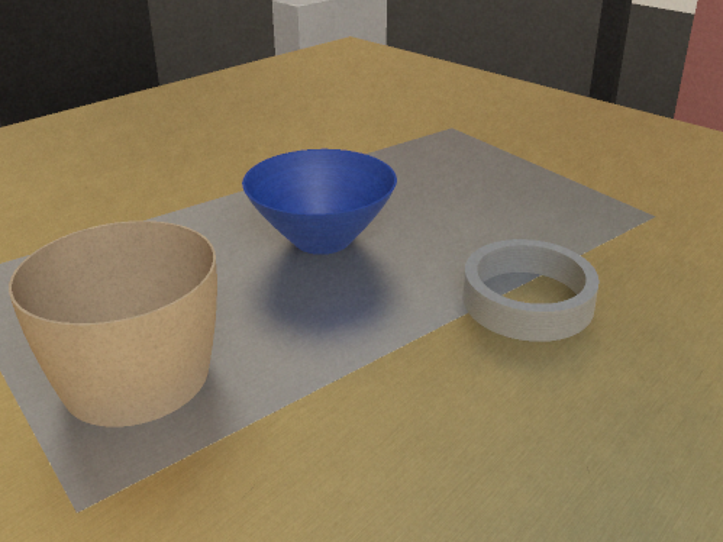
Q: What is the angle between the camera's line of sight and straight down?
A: 57 degrees
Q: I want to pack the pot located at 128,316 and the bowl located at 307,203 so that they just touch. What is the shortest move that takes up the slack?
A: 81 mm
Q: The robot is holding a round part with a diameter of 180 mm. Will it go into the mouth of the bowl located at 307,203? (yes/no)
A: no
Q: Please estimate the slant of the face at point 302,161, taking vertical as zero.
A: 27 degrees
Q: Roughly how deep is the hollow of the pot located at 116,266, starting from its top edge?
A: 71 mm
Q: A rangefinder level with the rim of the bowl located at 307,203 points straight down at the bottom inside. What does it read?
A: 51 mm
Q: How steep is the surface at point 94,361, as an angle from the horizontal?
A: 84 degrees
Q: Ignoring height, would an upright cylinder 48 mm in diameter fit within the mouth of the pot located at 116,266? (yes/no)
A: yes
